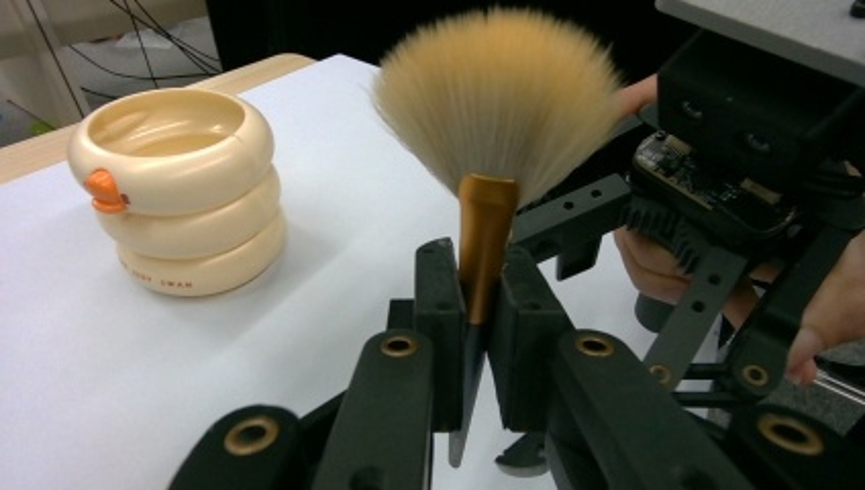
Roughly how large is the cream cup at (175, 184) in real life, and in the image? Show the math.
Real span ≈ 12.7 cm
Opposite edges: (162, 91), (191, 297)
Span in pixels = √((191 - 162)² + (297 - 91)²) = 208 px
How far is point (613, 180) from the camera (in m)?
0.16
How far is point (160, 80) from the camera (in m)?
1.69
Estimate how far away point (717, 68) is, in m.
0.12
